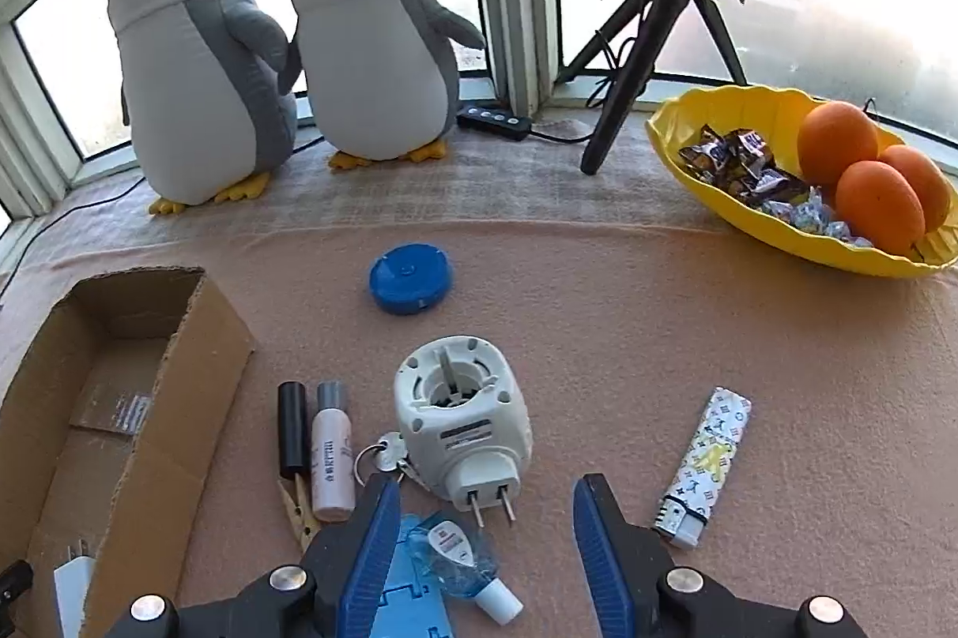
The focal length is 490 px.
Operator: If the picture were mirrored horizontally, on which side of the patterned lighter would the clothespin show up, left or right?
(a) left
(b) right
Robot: b
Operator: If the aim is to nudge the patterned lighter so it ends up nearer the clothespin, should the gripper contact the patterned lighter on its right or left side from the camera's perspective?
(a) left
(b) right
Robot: b
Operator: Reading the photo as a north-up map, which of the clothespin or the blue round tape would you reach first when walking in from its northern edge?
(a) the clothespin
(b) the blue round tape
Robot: b
